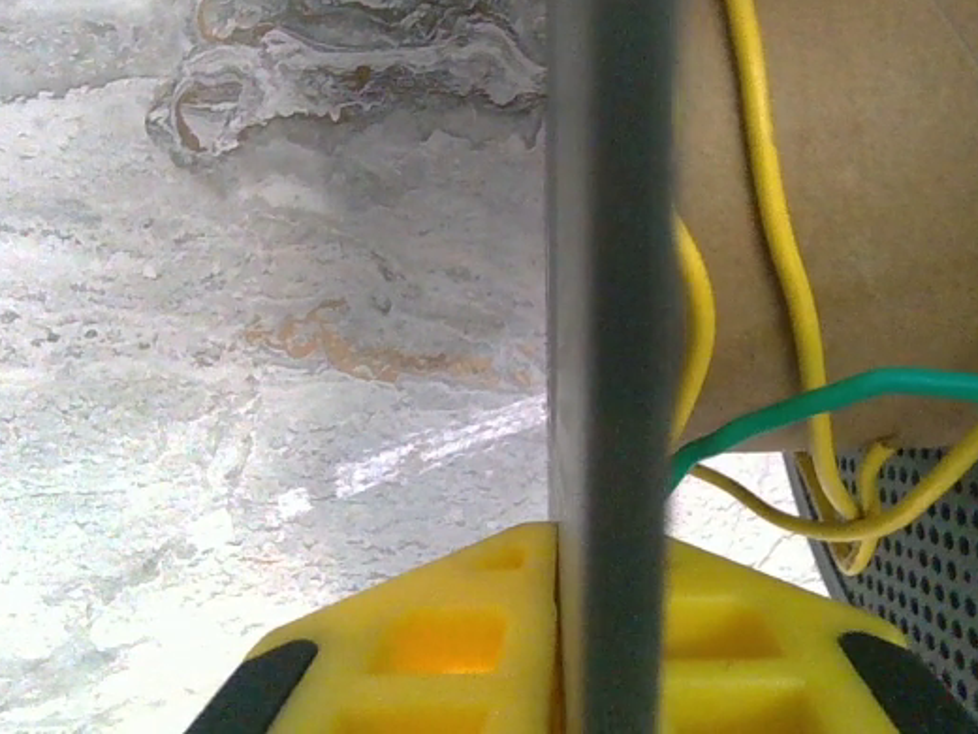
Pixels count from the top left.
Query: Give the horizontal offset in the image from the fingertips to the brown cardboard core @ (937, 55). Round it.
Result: 0.05 metres to the right
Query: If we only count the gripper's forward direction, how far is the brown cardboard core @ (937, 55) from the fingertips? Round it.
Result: about 0.04 metres
